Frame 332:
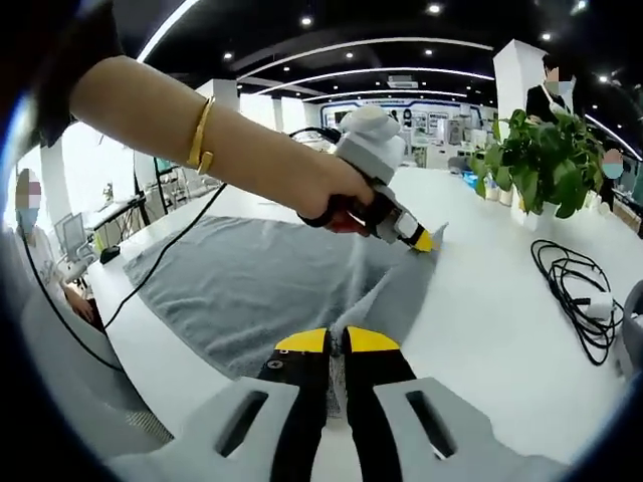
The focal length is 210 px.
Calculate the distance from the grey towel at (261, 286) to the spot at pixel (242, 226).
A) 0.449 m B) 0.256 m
B
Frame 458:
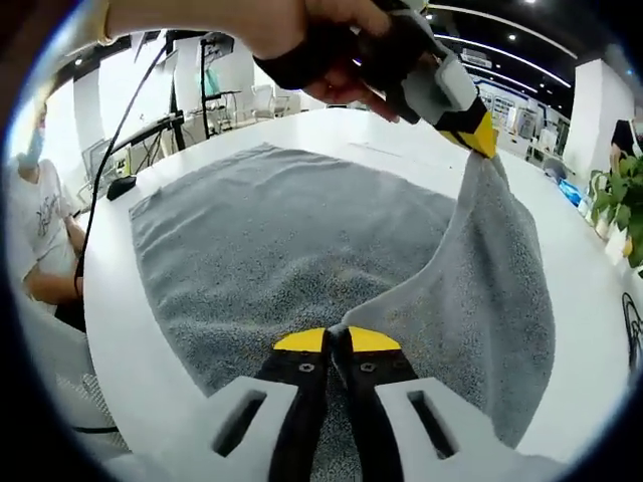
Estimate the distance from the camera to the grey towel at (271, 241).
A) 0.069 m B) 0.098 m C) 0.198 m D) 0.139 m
C
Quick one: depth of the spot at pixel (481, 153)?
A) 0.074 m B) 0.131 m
B
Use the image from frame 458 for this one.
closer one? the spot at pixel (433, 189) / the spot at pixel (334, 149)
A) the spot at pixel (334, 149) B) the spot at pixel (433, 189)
B
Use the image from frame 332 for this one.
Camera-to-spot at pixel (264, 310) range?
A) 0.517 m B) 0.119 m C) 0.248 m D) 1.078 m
C
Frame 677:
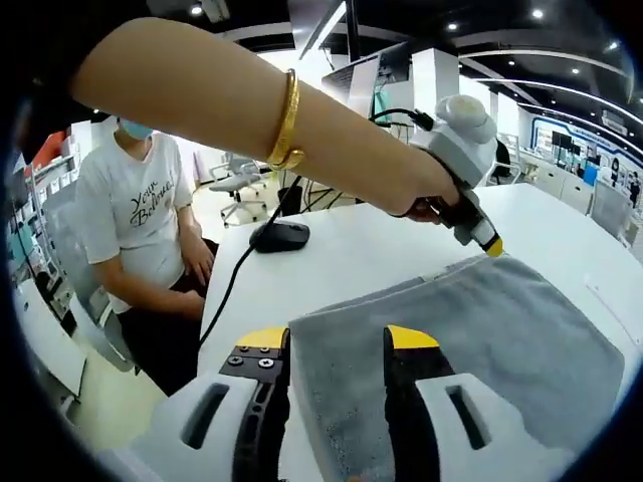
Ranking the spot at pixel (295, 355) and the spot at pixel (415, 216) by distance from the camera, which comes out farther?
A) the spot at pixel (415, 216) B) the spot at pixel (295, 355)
A
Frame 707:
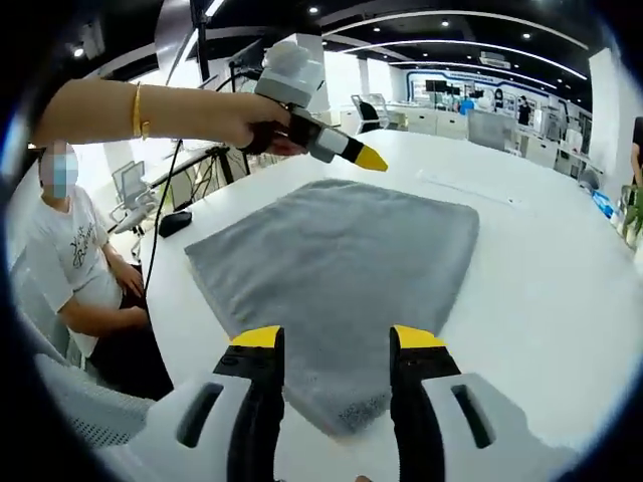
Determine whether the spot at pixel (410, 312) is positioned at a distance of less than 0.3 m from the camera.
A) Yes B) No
A
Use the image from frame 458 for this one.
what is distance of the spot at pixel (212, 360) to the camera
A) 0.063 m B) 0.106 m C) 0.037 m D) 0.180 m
B
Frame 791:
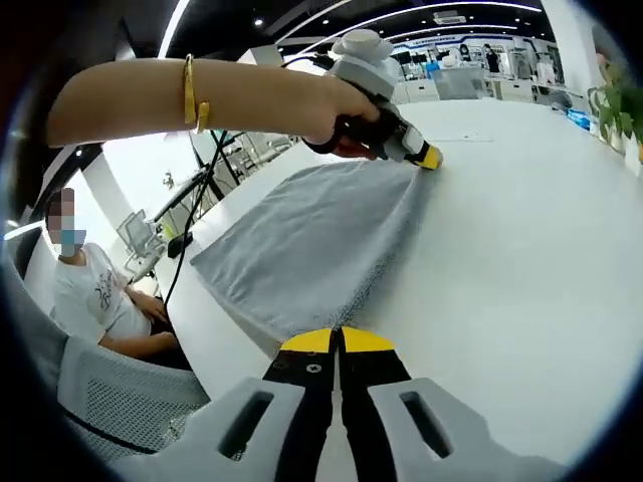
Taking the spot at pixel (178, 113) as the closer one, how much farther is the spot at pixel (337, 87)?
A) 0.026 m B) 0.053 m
B
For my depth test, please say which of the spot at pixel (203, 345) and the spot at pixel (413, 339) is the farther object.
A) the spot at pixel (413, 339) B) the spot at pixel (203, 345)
B
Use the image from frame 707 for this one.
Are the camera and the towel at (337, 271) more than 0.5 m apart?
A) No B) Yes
A
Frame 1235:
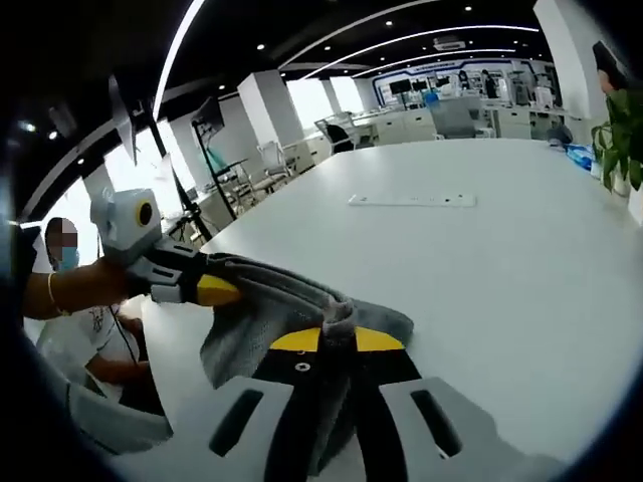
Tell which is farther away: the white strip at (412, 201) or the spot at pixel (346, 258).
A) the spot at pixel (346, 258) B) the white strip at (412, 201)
B
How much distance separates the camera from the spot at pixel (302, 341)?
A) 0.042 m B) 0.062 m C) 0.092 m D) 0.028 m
C
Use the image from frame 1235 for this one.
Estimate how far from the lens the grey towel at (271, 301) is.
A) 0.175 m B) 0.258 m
A
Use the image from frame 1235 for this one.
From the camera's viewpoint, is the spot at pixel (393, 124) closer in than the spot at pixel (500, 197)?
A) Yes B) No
B
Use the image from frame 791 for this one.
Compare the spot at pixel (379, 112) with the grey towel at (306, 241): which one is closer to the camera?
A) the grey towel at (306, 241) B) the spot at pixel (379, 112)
B
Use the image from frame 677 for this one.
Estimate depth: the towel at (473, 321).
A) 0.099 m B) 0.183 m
B
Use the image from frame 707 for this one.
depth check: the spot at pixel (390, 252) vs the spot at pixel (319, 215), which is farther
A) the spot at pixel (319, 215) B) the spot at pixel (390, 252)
A
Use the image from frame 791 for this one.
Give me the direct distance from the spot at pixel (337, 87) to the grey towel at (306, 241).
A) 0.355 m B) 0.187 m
B
